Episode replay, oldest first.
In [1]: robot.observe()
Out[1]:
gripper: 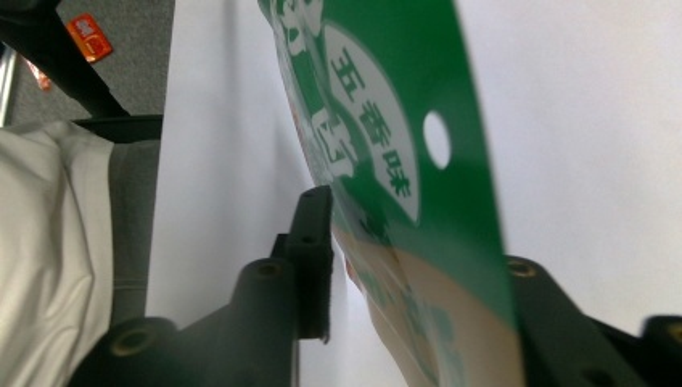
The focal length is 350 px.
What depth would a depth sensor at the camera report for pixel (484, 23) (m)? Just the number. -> 0.324
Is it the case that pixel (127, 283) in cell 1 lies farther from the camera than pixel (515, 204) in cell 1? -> Yes
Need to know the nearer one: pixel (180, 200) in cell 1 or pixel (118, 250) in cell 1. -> pixel (180, 200) in cell 1
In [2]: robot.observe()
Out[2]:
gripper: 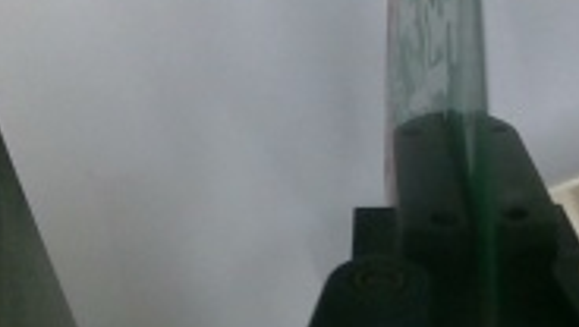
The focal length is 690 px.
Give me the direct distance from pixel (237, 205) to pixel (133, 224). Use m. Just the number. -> 0.056
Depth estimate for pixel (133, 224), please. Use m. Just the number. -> 0.367
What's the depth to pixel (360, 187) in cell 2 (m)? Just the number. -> 0.339
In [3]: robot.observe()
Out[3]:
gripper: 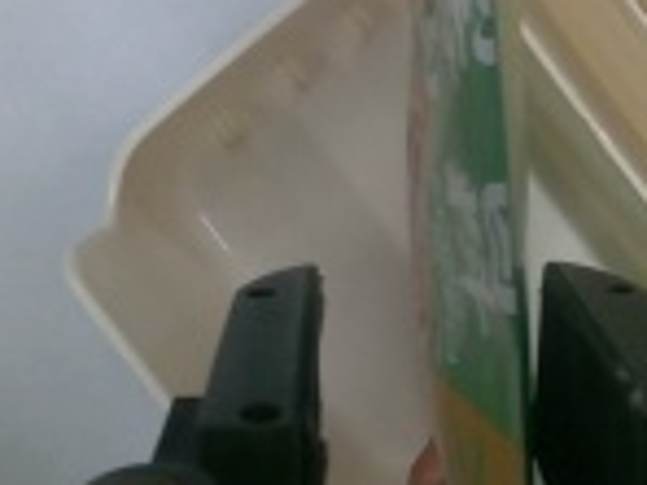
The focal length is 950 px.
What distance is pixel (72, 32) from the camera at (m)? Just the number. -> 0.304
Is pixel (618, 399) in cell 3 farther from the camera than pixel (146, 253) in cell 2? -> No
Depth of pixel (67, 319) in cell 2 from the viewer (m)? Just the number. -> 0.504
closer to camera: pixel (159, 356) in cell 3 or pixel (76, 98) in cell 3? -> pixel (159, 356) in cell 3
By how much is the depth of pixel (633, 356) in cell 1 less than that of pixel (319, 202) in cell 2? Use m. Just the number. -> 0.285
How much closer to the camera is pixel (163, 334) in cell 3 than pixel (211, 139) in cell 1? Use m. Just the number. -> 0.053
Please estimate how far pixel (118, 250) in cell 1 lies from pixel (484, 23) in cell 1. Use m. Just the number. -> 0.447
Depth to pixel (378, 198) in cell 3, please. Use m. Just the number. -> 0.297
